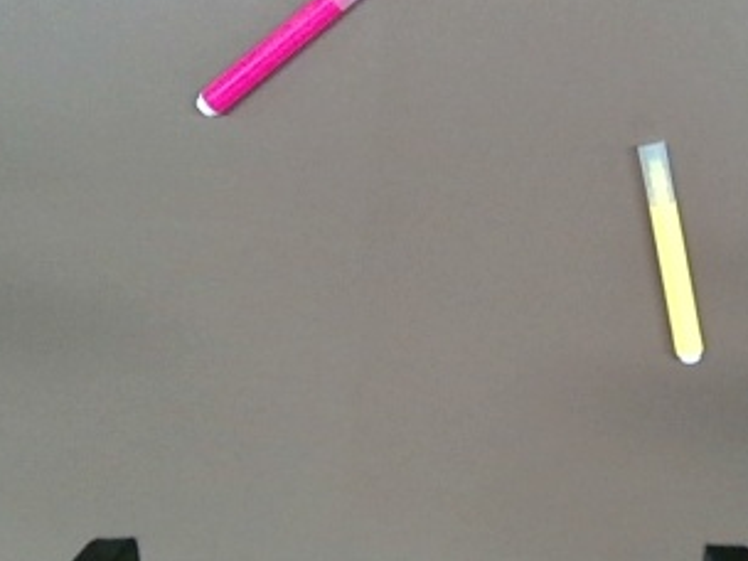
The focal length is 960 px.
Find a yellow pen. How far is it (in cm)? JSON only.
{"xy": [655, 156], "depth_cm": 54.4}
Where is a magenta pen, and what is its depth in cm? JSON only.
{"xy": [239, 79], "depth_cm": 53.1}
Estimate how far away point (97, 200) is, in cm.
55.9
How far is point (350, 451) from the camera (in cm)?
58.9
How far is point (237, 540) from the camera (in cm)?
60.3
